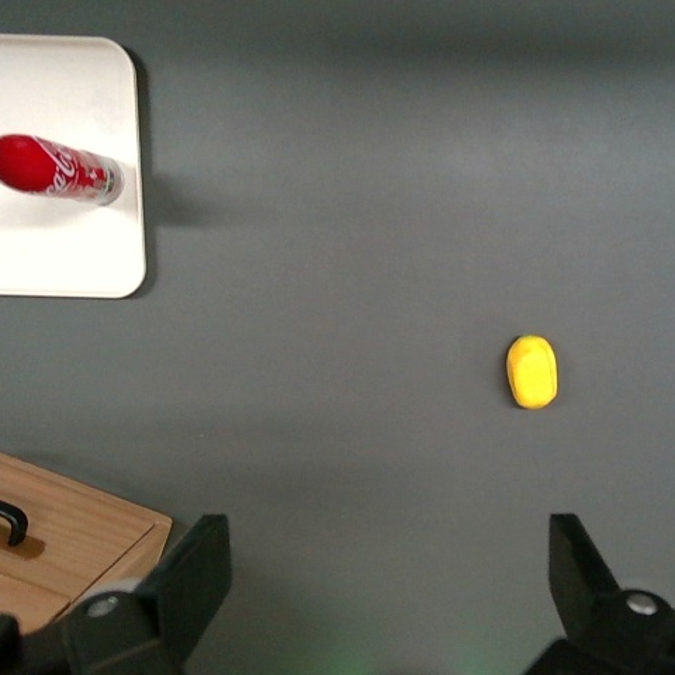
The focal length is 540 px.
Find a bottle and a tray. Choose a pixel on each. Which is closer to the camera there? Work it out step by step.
Bottle: pixel (31, 165), depth ≈ 45.6 cm
Tray: pixel (65, 90), depth ≈ 56.3 cm
Comparison: 45.6 < 56.3
Closer to the camera: bottle
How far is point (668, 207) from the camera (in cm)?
58.5
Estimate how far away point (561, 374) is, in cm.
61.3
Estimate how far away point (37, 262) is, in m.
0.592
